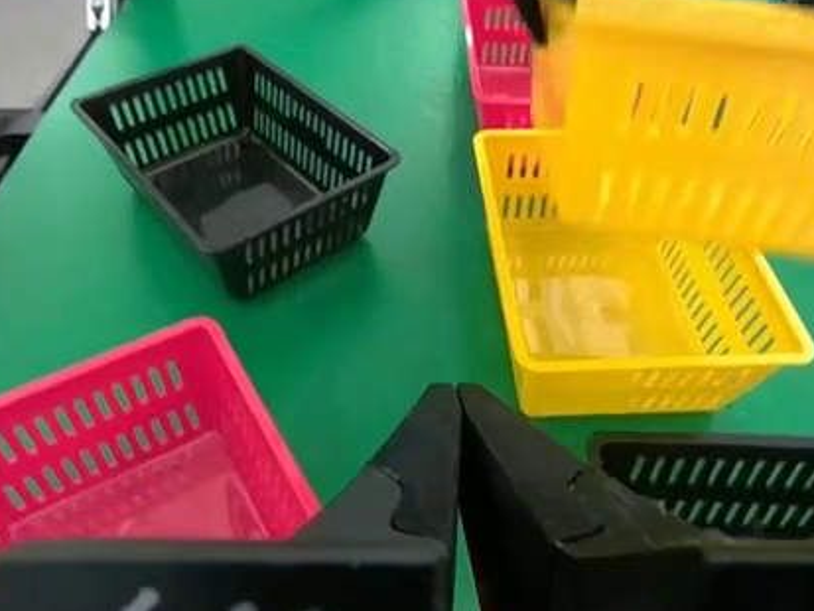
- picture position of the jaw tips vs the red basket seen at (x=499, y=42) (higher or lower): lower
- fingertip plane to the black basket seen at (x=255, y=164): 29.9 cm
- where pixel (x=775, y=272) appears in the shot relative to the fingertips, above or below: above
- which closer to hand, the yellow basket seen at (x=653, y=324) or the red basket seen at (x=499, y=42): the yellow basket
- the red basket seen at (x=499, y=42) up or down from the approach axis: up
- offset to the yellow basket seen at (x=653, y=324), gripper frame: 11.3 cm right, 6.2 cm down, 18.4 cm forward
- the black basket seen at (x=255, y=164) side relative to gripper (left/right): left
